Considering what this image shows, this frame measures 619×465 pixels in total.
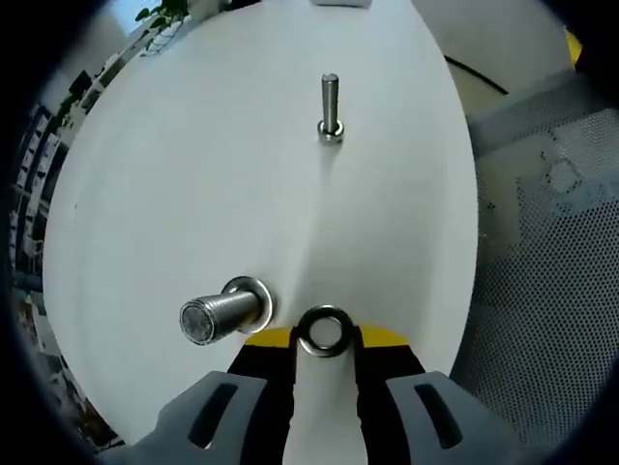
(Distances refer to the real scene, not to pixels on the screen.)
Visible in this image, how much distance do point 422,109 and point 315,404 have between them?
10.80 inches

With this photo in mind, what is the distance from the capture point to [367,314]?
12.8 cm

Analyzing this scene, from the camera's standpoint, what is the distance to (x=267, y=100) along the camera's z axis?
162 millimetres

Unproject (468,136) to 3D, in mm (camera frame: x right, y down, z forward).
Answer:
(149, -102, 153)

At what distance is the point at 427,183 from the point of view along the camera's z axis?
5.64 inches

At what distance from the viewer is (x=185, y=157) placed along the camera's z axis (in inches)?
6.06

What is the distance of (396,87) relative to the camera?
16.4 centimetres

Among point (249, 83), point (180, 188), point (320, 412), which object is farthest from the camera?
point (249, 83)

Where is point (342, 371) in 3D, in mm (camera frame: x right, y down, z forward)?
(14, 95, 120)

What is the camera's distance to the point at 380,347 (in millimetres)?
79

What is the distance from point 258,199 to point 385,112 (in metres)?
0.135

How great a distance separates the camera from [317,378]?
12.0 cm

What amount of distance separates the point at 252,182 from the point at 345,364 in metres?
0.149

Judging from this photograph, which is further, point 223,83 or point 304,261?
point 223,83

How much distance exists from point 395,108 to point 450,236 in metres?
0.127

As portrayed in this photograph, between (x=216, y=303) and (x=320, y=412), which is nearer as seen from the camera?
(x=216, y=303)

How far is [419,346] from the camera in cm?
12.2

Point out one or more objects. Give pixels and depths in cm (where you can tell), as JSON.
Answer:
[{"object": "flanged ring", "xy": [253, 300]}, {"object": "slimmer bolt", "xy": [330, 105], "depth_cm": 11.0}, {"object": "white table", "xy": [193, 174], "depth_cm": 15.0}, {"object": "large threaded stud", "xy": [215, 315], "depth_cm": 6.7}, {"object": "washer", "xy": [325, 331], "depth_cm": 12.6}]
